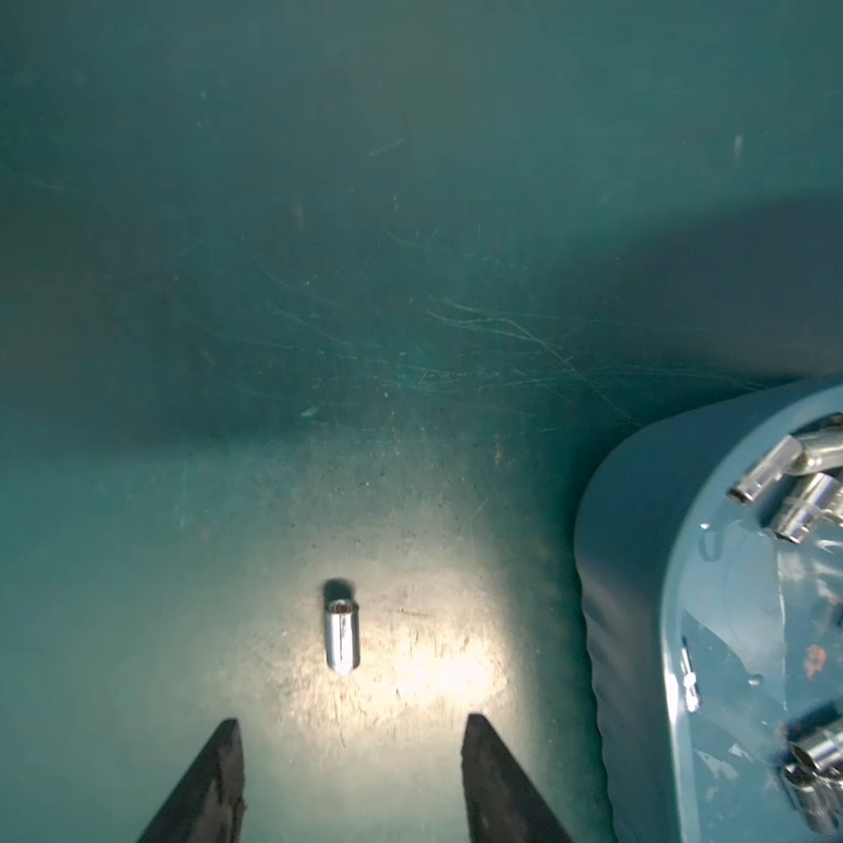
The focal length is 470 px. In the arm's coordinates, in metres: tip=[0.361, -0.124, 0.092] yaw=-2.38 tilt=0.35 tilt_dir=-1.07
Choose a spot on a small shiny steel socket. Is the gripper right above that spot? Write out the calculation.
Small shiny steel socket: pixel (340, 612)
Going straight down, the gripper lands at: (336, 555)
Error right in the image ≈ 0.000 m
Error up in the image ≈ -0.018 m
Image right, in the arm's axes = (cos(yaw), sin(yaw)) = (cos(-2.38), sin(-2.38)) = (-0.724, -0.690)
Image up, in the arm's axes = (-sin(yaw), cos(yaw)) = (0.690, -0.724)
Move = error right × image right + error up × image up = 0.000 × (-0.724, -0.690) + (-0.018) × (0.690, -0.724) = (-0.012, 0.013) m
Goal = tip + move = (0.361, -0.124) + (-0.012, 0.013) = (0.349, -0.111) m
Distance to move = √((-0.012)² + 0.013²) = 0.018 m
Lined up (within 0.02 m)? 0.018 < 0.02, so yes
